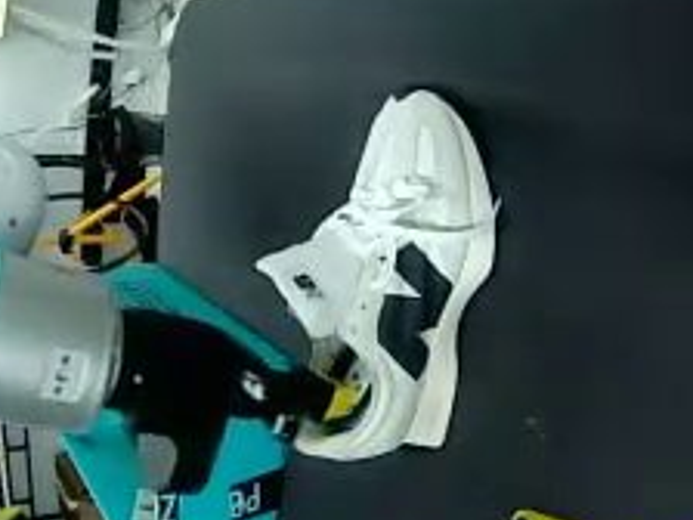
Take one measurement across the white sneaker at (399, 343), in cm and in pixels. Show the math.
Physical size ≈ 22.9 cm
Edges: (359, 162), (422, 442)
Size in pixels = √((422 - 359)² + (442 - 162)²) = 287 px
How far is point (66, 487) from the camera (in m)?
3.506
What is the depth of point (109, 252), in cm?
319.3
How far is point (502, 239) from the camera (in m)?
0.452
